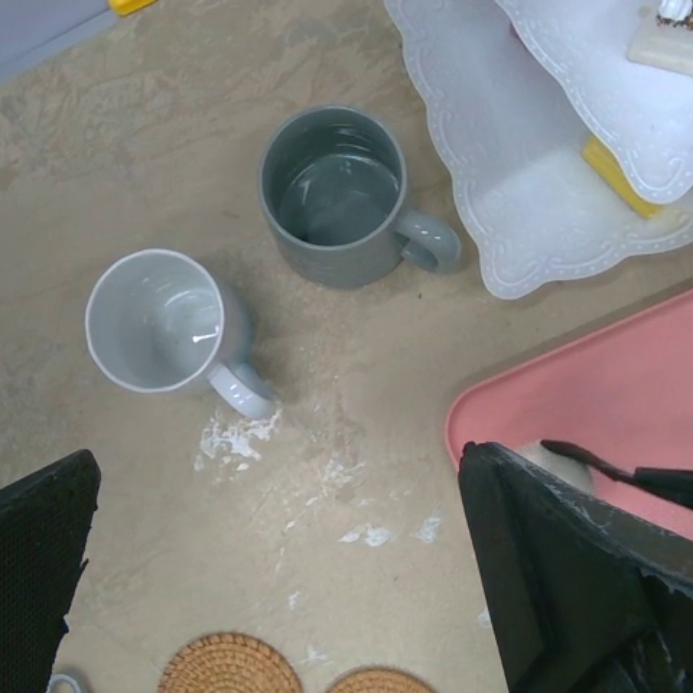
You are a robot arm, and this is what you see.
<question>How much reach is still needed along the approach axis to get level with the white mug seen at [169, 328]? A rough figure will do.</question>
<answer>24 cm</answer>
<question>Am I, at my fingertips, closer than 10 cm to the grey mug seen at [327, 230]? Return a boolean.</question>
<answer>false</answer>
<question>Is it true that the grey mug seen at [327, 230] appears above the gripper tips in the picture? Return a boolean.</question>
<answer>true</answer>
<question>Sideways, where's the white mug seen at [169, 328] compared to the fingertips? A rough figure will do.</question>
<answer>left by 10 cm</answer>
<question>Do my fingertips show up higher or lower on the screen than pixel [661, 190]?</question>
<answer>lower</answer>
